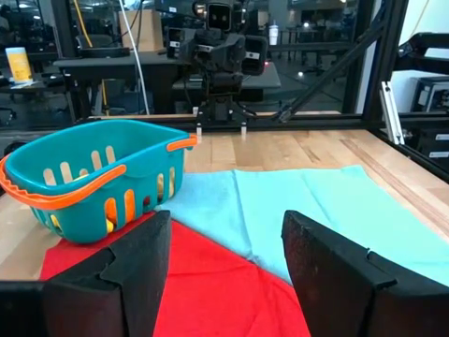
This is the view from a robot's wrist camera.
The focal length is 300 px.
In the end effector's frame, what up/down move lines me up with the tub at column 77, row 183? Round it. Shift 6 centimeters down.
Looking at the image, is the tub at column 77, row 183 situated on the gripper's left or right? The tub? left.
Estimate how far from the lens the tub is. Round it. Roughly 30 centimeters.
